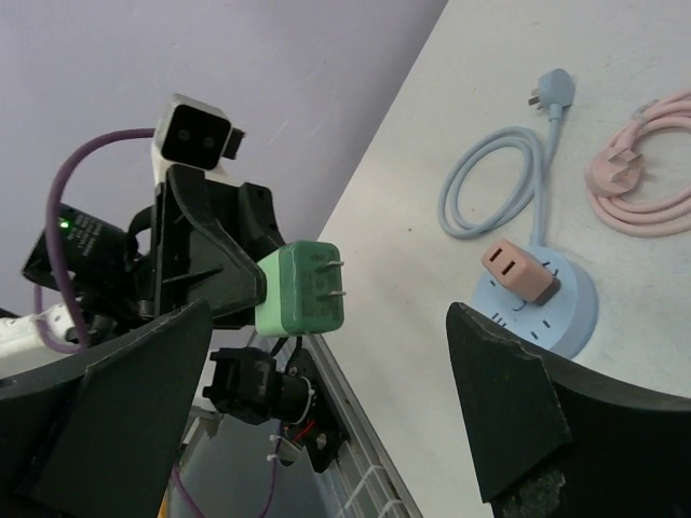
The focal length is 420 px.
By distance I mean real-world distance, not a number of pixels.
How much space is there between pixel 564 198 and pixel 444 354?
188mm

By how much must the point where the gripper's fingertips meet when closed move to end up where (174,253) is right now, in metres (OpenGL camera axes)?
(-0.097, 0.024, -0.104)

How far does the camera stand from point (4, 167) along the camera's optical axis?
0.637 m

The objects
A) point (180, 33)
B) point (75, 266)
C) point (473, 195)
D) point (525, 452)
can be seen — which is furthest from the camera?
point (180, 33)

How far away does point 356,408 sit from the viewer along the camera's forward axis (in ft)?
1.694

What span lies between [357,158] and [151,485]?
2.514 feet

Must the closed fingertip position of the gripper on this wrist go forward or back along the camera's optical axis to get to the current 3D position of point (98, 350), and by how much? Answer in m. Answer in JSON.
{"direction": "back", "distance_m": 0.052}

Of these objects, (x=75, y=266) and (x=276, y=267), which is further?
(x=75, y=266)

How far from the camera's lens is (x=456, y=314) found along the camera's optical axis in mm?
139

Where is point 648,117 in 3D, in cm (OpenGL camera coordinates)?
(23.3, 11.4, -32.2)

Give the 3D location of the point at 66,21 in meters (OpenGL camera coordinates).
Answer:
(-0.396, 0.346, -0.593)

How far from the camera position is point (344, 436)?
1.690ft

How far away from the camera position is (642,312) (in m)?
0.292

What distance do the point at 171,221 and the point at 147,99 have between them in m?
0.515

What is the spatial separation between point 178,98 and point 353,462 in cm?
41.7

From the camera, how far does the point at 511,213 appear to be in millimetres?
421

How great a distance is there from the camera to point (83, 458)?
0.078m

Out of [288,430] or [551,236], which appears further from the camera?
[288,430]

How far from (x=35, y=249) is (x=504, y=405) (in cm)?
31.3

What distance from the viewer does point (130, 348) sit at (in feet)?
0.320

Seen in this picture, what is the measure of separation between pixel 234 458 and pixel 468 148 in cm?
64.0

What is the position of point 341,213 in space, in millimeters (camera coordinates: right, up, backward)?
(-7, 93, -758)

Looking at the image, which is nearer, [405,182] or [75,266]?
[75,266]

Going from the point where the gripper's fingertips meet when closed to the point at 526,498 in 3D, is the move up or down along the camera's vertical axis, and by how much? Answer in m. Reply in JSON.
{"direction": "down", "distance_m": 0.031}

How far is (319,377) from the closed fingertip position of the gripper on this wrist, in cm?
47.3

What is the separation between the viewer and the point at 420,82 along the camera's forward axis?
69.0 cm

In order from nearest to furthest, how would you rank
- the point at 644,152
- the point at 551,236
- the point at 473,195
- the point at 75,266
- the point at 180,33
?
the point at 75,266, the point at 644,152, the point at 551,236, the point at 473,195, the point at 180,33
